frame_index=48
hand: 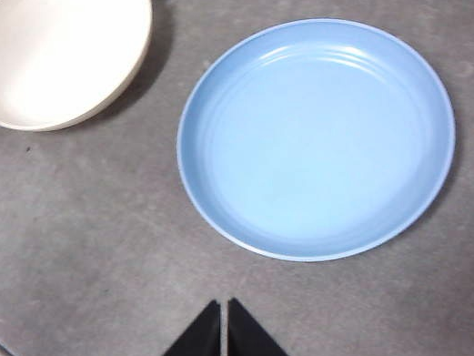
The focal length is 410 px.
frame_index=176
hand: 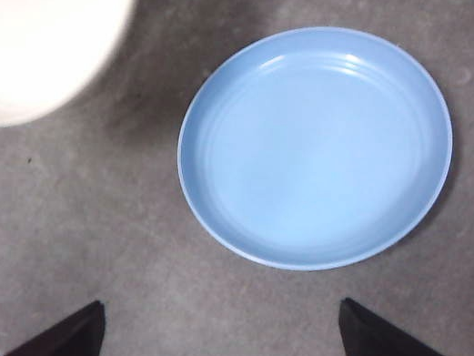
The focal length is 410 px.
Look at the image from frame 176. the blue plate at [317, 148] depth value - 324mm
